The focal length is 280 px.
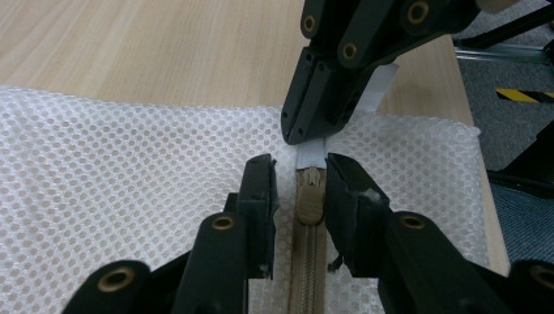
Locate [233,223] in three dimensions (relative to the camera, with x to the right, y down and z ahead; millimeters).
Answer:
(-10, 15, 66)

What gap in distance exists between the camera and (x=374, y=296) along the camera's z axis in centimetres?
8.5

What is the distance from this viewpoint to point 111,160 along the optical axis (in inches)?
4.84

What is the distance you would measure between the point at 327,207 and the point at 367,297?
0.029 metres

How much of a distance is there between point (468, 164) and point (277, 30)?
0.126 m

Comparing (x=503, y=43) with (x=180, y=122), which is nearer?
(x=180, y=122)

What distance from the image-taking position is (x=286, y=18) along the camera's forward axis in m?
0.178

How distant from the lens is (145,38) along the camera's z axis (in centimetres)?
16.5

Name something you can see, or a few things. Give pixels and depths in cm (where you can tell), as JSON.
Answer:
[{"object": "tan zipper slider", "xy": [310, 196], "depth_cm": 10.0}, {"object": "white mesh laundry bag", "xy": [132, 172]}]

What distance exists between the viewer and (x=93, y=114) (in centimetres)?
13.0

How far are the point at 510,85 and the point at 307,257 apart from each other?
122.2cm

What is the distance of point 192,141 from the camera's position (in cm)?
12.9

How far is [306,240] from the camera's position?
0.096 meters

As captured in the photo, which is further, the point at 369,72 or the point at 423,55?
the point at 423,55

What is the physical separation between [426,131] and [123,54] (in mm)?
162

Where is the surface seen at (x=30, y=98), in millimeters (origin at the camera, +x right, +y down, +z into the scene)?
(-112, -27, 128)

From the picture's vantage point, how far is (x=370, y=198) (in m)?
0.069

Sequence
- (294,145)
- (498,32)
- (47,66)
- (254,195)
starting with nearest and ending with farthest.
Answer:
(254,195) → (294,145) → (47,66) → (498,32)
